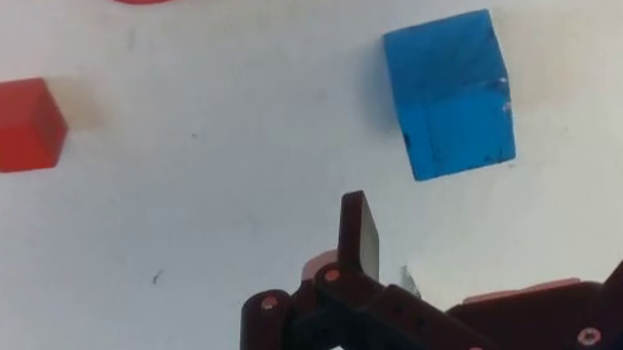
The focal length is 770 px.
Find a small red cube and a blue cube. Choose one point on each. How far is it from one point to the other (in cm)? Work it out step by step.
Small red cube: at (22, 124), depth ≈ 33.6 cm
Blue cube: at (450, 95), depth ≈ 32.1 cm
Offset in the image plane ≈ 18.5 cm
Depth offset = 33.6 - 32.1 = 1.5 cm
Distance = sqrt(offset in the image plane^2 + depth offset^2) = sqrt(18.5^2 + 1.5^2) = 18.6 cm
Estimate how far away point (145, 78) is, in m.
0.358
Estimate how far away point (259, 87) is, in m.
0.368
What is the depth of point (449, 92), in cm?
32.1
